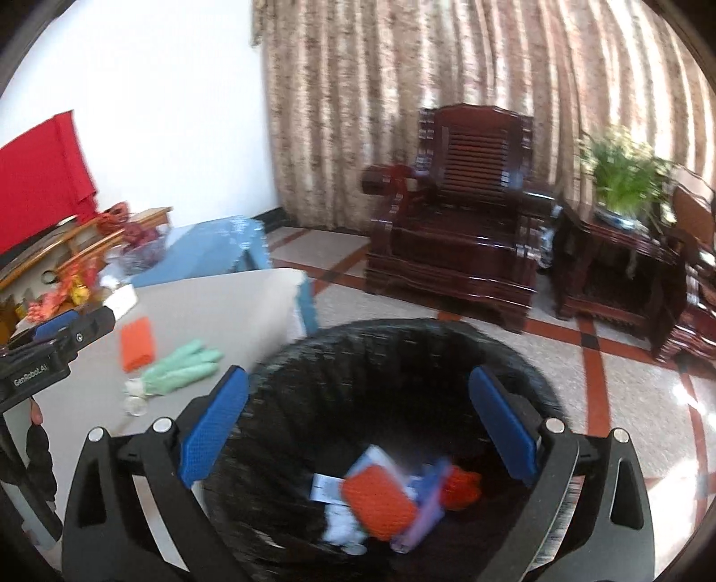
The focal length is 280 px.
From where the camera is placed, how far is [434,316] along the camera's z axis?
1193 mm

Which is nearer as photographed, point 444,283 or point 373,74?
point 444,283

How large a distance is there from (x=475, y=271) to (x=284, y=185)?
201.7cm

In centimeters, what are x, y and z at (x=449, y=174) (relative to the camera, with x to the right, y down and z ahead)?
(53.2, -70.2, 145.9)

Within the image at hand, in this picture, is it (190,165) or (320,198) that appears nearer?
(190,165)

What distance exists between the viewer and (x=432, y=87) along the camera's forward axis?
1386mm

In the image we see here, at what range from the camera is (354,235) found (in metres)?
2.16

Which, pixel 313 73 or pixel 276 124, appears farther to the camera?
pixel 276 124

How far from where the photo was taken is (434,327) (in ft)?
1.02

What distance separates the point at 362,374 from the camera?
0.34 meters

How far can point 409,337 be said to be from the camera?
321mm

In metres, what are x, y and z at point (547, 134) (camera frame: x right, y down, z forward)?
(1.116, -0.942, 1.134)

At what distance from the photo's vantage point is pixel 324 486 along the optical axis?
337 millimetres

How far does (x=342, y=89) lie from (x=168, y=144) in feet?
4.47

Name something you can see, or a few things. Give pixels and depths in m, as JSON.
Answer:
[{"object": "bin", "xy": [403, 340], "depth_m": 0.323}]

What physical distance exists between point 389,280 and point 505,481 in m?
1.10

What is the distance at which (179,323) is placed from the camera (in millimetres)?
406

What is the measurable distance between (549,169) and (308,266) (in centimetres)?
163.6
